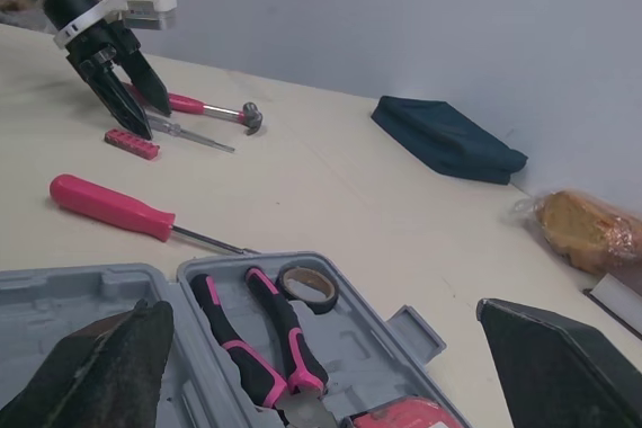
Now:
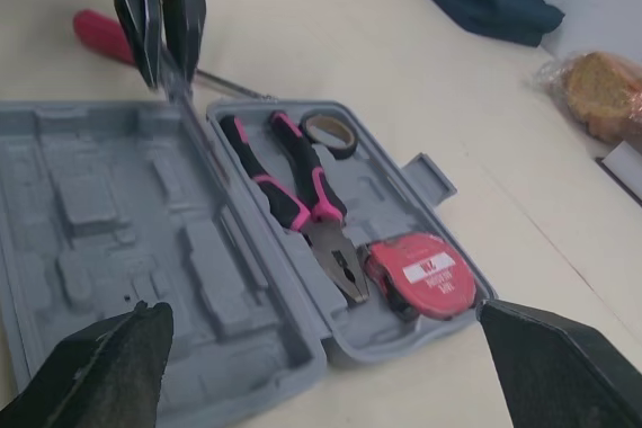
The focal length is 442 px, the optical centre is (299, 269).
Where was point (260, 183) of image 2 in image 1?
[231, 349]
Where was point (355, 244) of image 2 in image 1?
[338, 418]
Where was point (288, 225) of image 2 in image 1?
[261, 401]
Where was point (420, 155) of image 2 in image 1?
[404, 308]
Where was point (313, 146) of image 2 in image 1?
[291, 303]
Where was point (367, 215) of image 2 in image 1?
[351, 379]
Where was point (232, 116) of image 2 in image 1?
[204, 275]
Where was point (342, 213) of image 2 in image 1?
[323, 380]
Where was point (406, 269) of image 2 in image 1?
out of view
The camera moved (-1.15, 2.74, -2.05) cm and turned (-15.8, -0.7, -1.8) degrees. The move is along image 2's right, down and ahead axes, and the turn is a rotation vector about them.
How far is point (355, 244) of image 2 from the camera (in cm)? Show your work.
Match in image 1: (338, 418)
Lens distortion: small
With the camera's turn undone = (338, 418) rotated by (15.8, 0.7, 1.8) degrees = (339, 292)
Parallax in y = 292 - 244 = 48 px
Pixels from centre = 292 - 269 = 23 px
Depth = (focal length * move down - pixels from centre * move ahead) / parallax = (442 * 2.74 - 23 * (-2.05)) / 48 = (1211.08 - (-47.15)) / 48 = 1258.23 / 48 = 26.2 cm
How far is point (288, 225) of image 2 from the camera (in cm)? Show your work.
Match in image 1: (261, 401)
Lens distortion: small
With the camera's turn undone = (261, 401) rotated by (15.8, 0.7, 1.8) degrees = (266, 274)
Parallax in y = 274 - 225 = 49 px
Pixels from centre = 274 - 269 = 5 px
Depth = (focal length * move down - pixels from centre * move ahead) / parallax = (442 * 2.74 - 5 * (-2.05)) / 49 = (1211.08 - (-10.25)) / 49 = 1221.33 / 49 = 24.9 cm
